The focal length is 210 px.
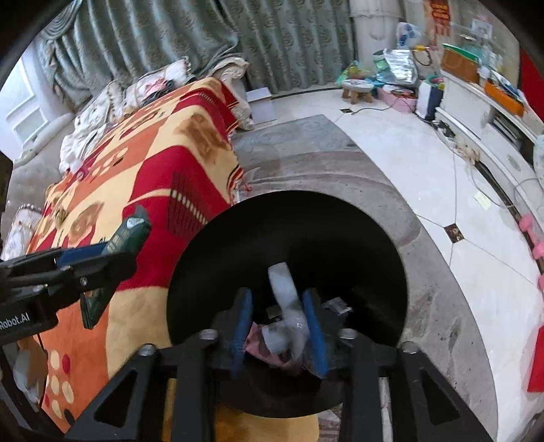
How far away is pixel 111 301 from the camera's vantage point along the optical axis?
0.16 metres

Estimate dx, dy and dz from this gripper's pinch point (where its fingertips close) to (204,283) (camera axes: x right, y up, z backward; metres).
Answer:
(-0.073, -0.006, -0.078)

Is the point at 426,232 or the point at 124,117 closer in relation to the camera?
the point at 426,232

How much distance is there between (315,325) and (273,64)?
2135mm

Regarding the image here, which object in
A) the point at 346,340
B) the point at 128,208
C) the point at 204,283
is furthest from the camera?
the point at 128,208

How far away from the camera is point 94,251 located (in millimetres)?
118

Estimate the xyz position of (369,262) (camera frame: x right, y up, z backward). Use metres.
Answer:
(0.087, -0.019, -0.177)

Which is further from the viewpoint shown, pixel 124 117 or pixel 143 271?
pixel 124 117

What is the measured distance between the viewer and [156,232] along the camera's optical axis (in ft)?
0.67

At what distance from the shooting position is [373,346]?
6.8 cm

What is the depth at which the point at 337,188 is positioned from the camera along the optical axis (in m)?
0.82

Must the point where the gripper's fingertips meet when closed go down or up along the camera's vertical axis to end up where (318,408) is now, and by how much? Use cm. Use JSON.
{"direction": "down", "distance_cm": 6.7}

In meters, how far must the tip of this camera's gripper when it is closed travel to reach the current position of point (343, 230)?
0.10

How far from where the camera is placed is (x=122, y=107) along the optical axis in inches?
41.20

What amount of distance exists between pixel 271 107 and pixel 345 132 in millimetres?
538

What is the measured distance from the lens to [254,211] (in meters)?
0.22

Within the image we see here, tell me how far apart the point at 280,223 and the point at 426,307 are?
0.59 m

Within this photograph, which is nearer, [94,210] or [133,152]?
[94,210]

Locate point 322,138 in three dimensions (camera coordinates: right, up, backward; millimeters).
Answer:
(273, 572, -1045)

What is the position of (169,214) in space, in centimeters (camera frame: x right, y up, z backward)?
(-12.5, 3.3, -22.9)

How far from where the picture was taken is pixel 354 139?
3.300 ft

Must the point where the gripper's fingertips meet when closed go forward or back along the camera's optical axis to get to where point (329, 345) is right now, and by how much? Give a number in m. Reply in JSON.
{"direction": "back", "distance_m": 0.058}

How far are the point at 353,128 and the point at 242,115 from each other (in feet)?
2.27

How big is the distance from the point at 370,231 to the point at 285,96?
191.7cm

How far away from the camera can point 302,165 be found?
94.3cm

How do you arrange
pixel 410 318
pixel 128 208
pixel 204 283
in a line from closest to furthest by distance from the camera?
pixel 204 283 < pixel 128 208 < pixel 410 318

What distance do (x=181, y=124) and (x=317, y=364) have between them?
48.4 cm
